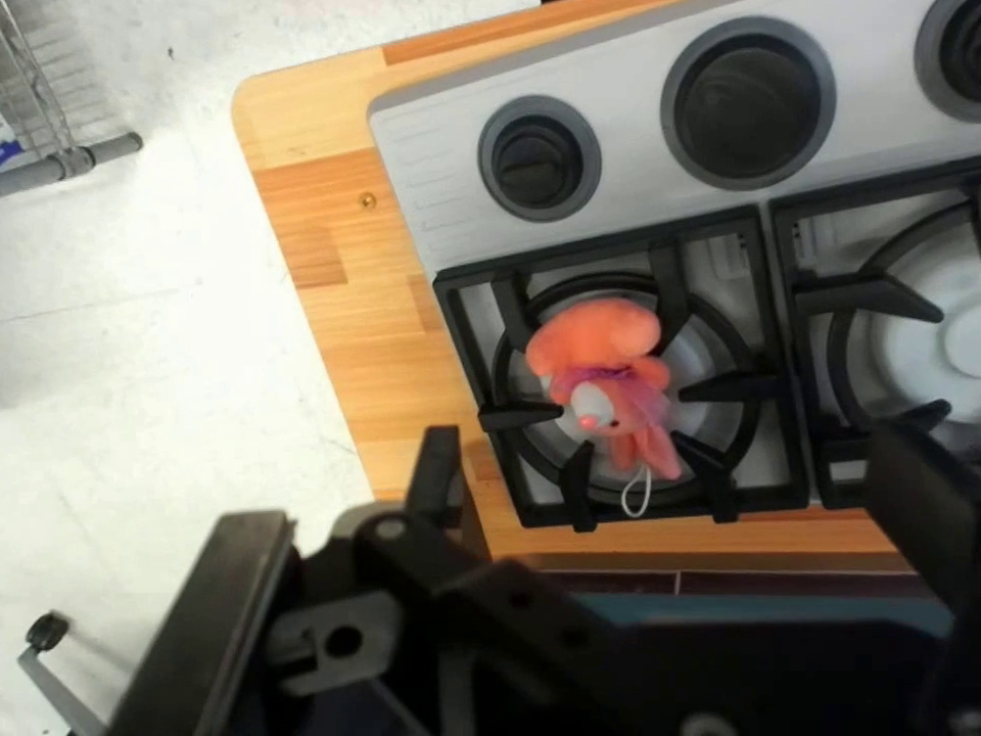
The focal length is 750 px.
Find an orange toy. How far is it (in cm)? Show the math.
Pixel: (592, 343)
Endpoints: (559, 404), (668, 382)
Span in pixels = √((668 - 559)² + (404 - 382)²) = 111 px
Actual span ≈ 4.4 cm
Distance from the camera = focal length × actual span / span in pixels = 750 × 4.4 / 111 = 29.7 cm
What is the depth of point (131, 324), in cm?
115.5
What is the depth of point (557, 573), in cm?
41.0
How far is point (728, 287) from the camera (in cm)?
29.4
